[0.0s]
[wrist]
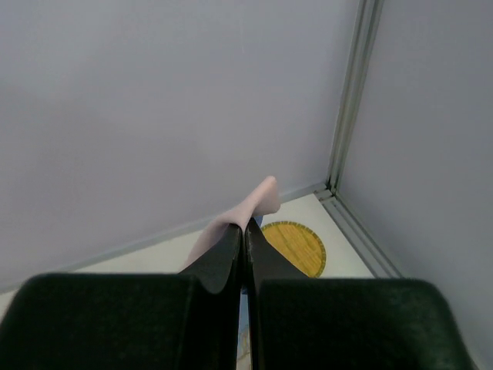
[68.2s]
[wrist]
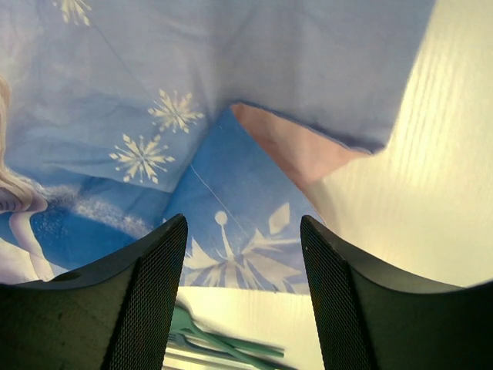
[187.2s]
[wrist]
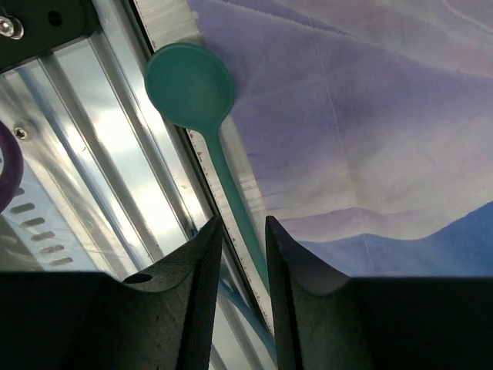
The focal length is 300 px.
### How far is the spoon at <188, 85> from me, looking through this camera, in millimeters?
144 mm

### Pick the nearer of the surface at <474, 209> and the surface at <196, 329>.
the surface at <196, 329>

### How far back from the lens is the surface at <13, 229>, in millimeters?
196 mm

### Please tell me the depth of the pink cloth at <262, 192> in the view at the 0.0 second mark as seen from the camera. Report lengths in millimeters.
135 mm

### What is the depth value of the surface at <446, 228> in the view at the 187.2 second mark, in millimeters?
174 mm

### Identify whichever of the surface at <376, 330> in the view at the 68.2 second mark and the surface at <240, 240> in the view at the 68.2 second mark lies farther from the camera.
the surface at <240, 240> in the view at the 68.2 second mark

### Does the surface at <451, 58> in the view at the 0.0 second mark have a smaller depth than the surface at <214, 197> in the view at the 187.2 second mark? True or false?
false

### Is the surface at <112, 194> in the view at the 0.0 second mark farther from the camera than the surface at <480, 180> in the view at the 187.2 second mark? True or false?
true

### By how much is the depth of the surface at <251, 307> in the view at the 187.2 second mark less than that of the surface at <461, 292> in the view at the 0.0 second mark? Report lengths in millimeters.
335 mm

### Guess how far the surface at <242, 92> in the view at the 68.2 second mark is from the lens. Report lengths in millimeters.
193 mm

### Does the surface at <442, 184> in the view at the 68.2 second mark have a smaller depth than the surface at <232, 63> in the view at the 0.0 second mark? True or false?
true

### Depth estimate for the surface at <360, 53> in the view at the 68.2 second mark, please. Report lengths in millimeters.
179 mm

